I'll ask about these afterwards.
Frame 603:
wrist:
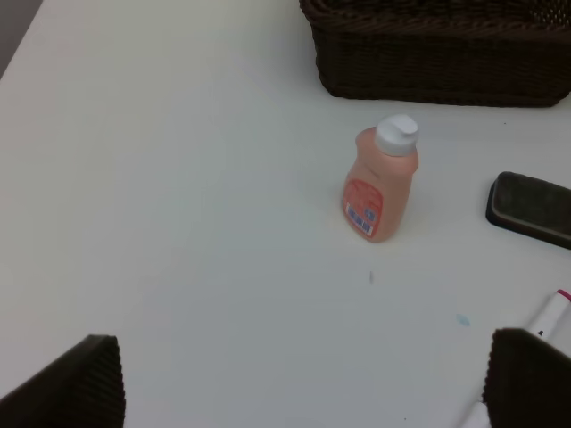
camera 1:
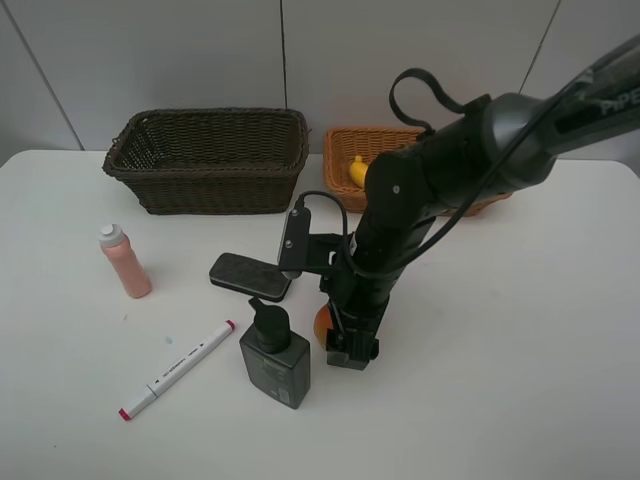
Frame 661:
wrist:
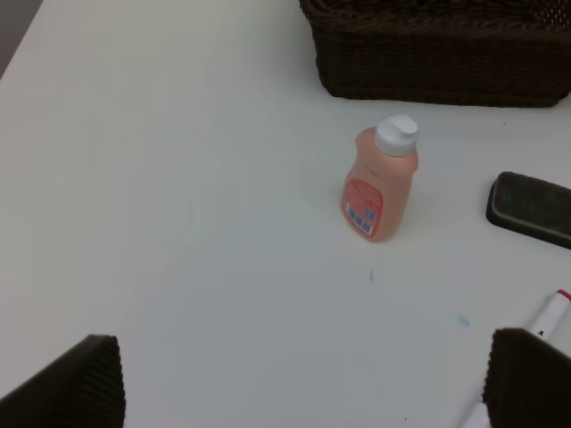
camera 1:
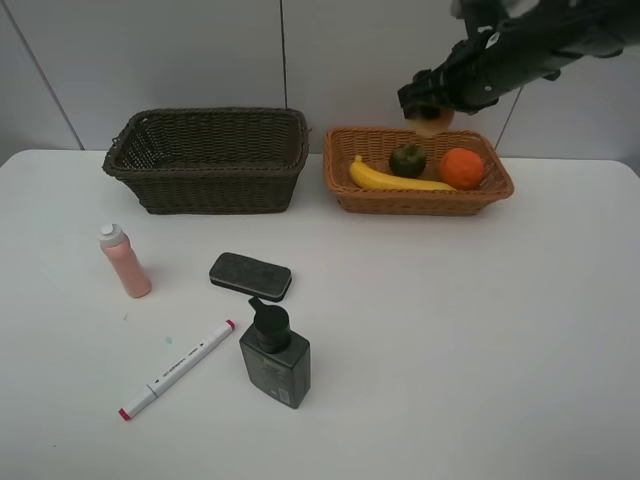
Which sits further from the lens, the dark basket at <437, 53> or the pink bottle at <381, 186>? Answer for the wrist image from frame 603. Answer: dark basket
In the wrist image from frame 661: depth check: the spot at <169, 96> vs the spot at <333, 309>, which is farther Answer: spot at <169, 96>
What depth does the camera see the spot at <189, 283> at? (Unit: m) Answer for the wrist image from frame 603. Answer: 0.394
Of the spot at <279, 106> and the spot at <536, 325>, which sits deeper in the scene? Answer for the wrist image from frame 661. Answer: spot at <279, 106>
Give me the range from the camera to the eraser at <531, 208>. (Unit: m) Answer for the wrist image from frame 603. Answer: 0.436
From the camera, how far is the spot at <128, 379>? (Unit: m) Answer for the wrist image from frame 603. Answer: 0.350
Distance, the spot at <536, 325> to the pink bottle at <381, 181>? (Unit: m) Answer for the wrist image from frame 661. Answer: 0.151
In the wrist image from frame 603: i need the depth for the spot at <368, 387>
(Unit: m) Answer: 0.358
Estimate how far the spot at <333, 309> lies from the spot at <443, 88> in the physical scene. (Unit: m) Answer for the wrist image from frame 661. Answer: 0.239
